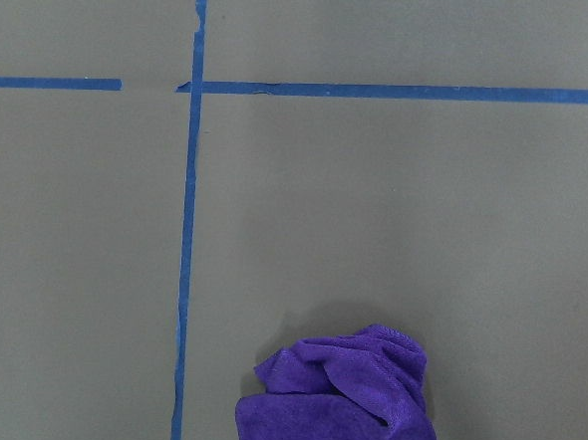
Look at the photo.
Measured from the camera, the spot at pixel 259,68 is 0.38 metres away.
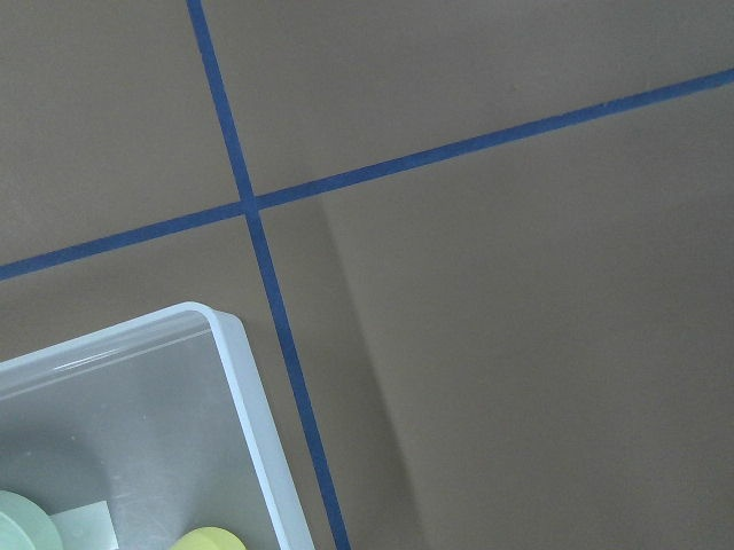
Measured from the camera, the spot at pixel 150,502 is 0.37 metres away.
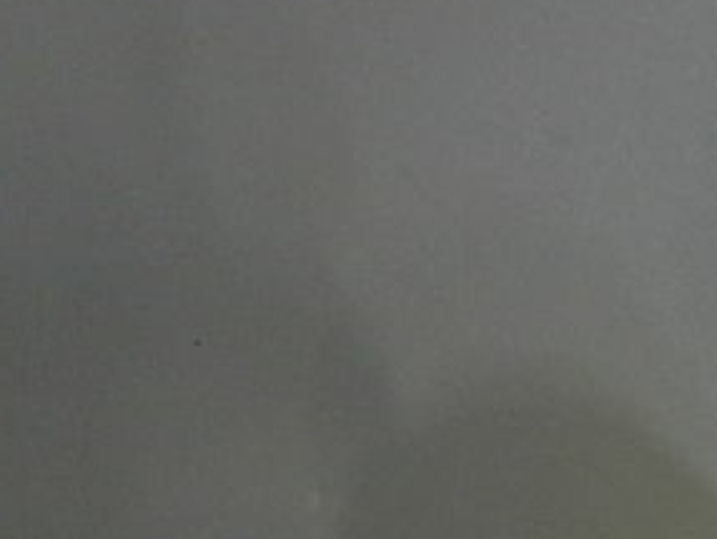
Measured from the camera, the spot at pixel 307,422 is 0.25 metres away.
